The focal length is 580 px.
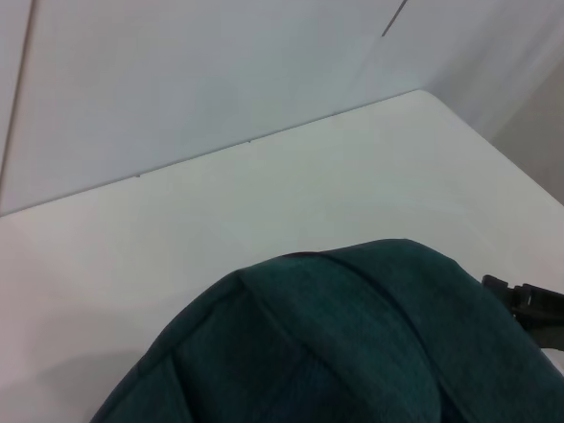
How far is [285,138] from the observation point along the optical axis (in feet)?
1.955

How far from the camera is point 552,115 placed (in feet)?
5.157

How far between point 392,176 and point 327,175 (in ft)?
0.305

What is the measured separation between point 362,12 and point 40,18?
31.2cm

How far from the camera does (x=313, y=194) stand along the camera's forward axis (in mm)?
555

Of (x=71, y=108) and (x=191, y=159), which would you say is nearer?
(x=71, y=108)

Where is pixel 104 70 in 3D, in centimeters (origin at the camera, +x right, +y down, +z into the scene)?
(-10.5, -8.4, 34.6)

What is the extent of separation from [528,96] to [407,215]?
1.108 metres

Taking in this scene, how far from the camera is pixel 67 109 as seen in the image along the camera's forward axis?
0.350m

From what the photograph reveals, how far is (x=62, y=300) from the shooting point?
0.365 m

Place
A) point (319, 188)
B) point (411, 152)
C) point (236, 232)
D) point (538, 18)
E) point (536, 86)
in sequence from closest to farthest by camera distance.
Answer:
1. point (236, 232)
2. point (319, 188)
3. point (411, 152)
4. point (538, 18)
5. point (536, 86)

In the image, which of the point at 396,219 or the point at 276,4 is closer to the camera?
the point at 276,4

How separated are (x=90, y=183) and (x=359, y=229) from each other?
248mm

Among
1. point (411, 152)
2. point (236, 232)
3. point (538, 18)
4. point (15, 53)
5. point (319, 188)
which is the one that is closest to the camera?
point (15, 53)

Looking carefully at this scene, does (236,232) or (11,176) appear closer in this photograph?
(11,176)

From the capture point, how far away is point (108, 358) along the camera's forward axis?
35.3 centimetres

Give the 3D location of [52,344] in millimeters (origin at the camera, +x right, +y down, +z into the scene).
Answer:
(-134, 78, 343)

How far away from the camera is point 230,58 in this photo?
43.0 centimetres

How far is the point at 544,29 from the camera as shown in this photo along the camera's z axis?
1.073 meters

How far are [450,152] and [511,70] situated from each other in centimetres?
51.8

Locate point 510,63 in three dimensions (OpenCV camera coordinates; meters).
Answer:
(0.425, -0.275, 1.099)

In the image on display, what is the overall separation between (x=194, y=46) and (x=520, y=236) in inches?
18.06

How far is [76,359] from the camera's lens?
34.4 centimetres
